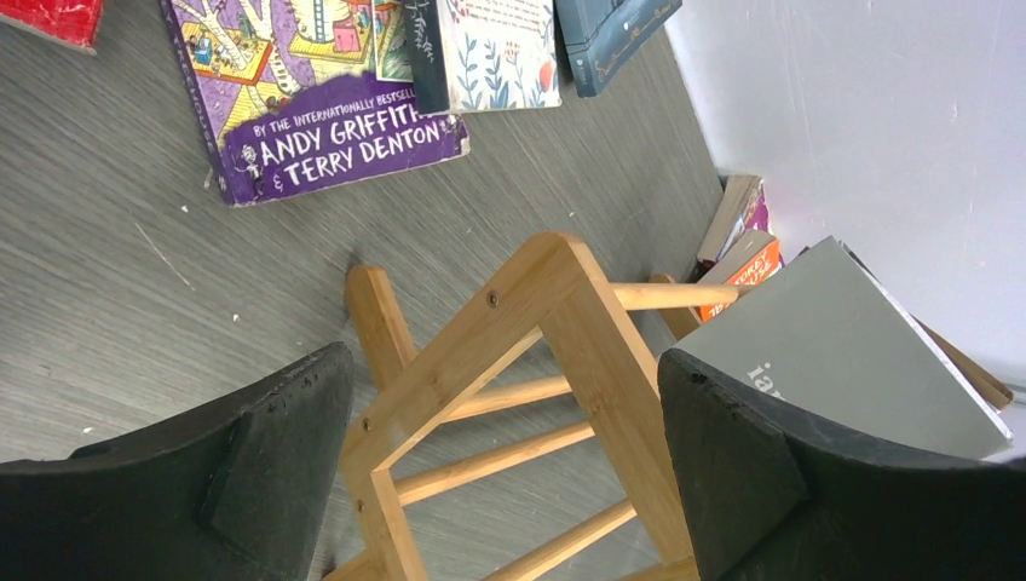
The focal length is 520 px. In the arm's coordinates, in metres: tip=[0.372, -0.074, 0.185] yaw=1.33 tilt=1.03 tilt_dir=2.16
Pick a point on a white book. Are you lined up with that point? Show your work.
White book: at (817, 339)
Going straight down, the gripper lands at: (256, 286)
Error right in the picture ≈ 0.282 m
Error up in the picture ≈ -0.050 m
Picture right, in the arm's axes = (cos(yaw), sin(yaw)) = (cos(1.33), sin(1.33)) = (0.238, 0.971)
Picture up, in the arm's axes = (-sin(yaw), cos(yaw)) = (-0.971, 0.238)
Move = error right × picture right + error up × picture up = 0.282 × (0.238, 0.971) + (-0.050) × (-0.971, 0.238) = (0.116, 0.262) m
New position = tip + move = (0.372, -0.074) + (0.116, 0.262) = (0.488, 0.188) m
Distance to move = √(0.116² + 0.262²) = 0.287 m
Lined up (within 0.02 m)? 0.287 ≥ 0.02, so no
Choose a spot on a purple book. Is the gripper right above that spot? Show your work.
Purple book: at (311, 127)
Going straight down, the gripper lands at: (256, 286)
Error right in the picture ≈ 0.020 m
Error up in the picture ≈ 0.076 m
Picture right, in the arm's axes = (cos(yaw), sin(yaw)) = (cos(1.33), sin(1.33)) = (0.238, 0.971)
Picture up, in the arm's axes = (-sin(yaw), cos(yaw)) = (-0.971, 0.238)
Move = error right × picture right + error up × picture up = 0.020 × (0.238, 0.971) + 0.076 × (-0.971, 0.238) = (-0.069, 0.038) m
New position = tip + move = (0.372, -0.074) + (-0.069, 0.038) = (0.303, -0.036) m
Distance to move = √((-0.069)² + 0.038²) = 0.079 m
Lined up (within 0.02 m)? 0.079 ≥ 0.02, so no
